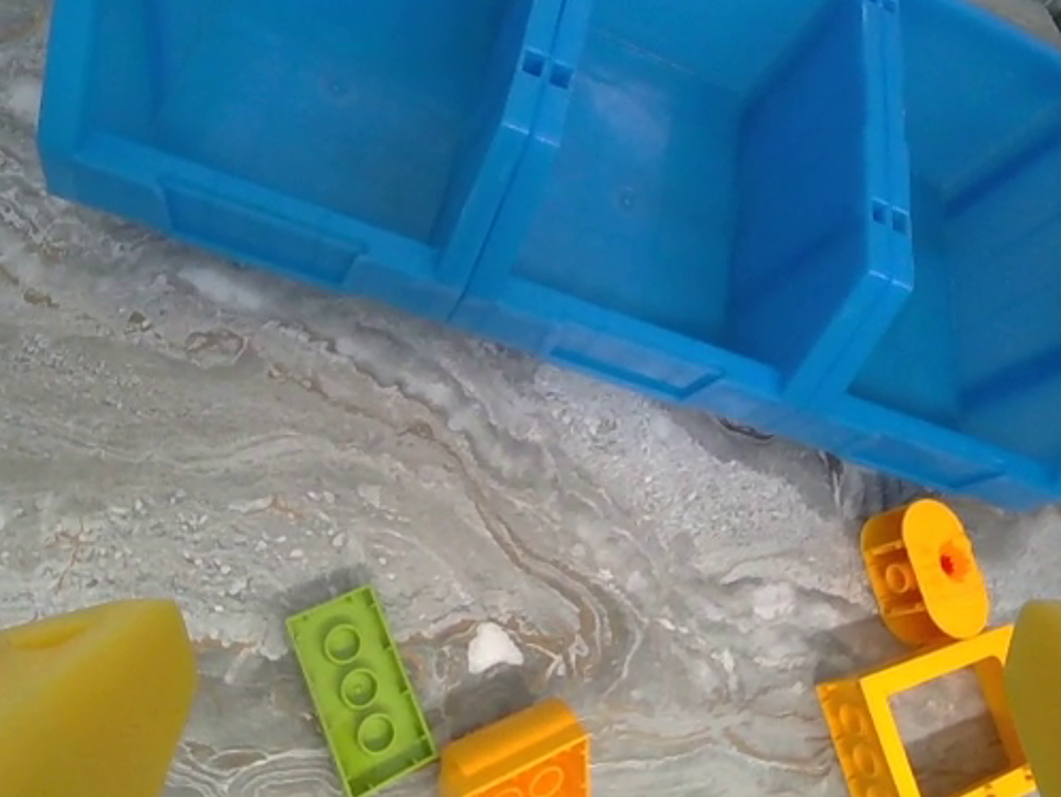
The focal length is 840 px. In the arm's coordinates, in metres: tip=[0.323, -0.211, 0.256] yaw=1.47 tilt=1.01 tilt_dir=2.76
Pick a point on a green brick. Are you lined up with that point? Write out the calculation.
Green brick: at (365, 700)
Spot straight below the gripper: (325, 740)
Error right in the picture ≈ 0.012 m
Error up in the picture ≈ 0.013 m
Picture right, in the arm's axes = (cos(yaw), sin(yaw)) = (cos(1.47), sin(1.47)) = (0.101, 0.995)
Picture up, in the arm's axes = (-sin(yaw), cos(yaw)) = (-0.995, 0.101)
Move = error right * picture right + error up * picture up = 0.012 * (0.101, 0.995) + 0.013 * (-0.995, 0.101) = (-0.012, 0.013) m
New position = tip + move = (0.323, -0.211) + (-0.012, 0.013) = (0.311, -0.198) m
Length of the move = sqrt((-0.012)^2 + 0.013^2) = 0.018 m
Lined up (within 0.02 m)? 0.018 < 0.02, so yes
